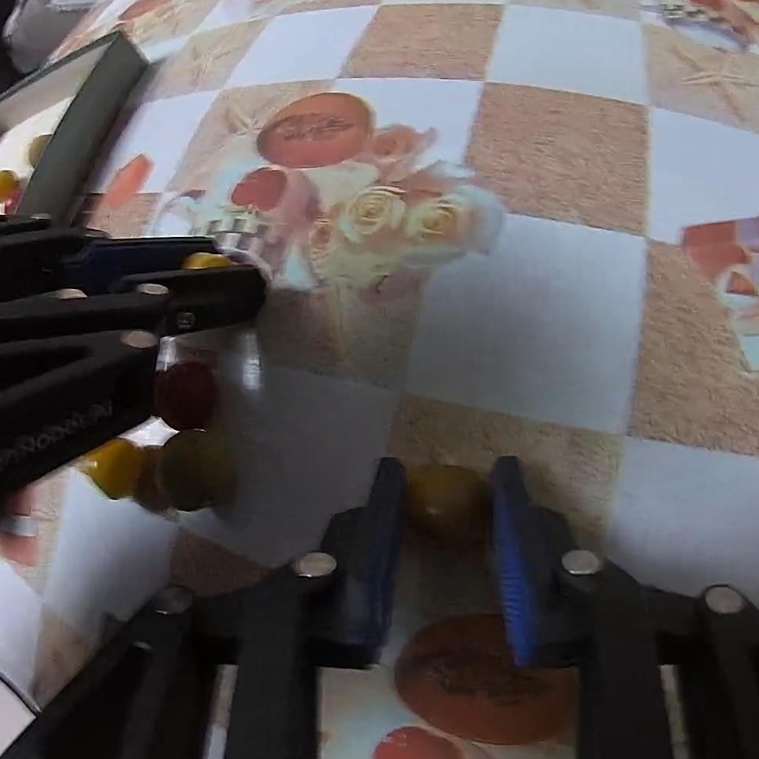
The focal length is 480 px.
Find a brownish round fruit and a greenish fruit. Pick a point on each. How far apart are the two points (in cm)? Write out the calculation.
Brownish round fruit: pixel (446, 507), depth ≈ 11.6 cm
Greenish fruit: pixel (192, 467), depth ≈ 12.2 cm
Difference in the image plane ≈ 7.3 cm
Depth difference = 12.2 − 11.6 = 0.6 cm
Distance = √(difference in the image plane² + depth difference²) = √(7.3² + 0.6²) = 7.3 cm
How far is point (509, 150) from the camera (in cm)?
16.0
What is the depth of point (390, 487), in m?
0.109
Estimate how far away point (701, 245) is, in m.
0.139
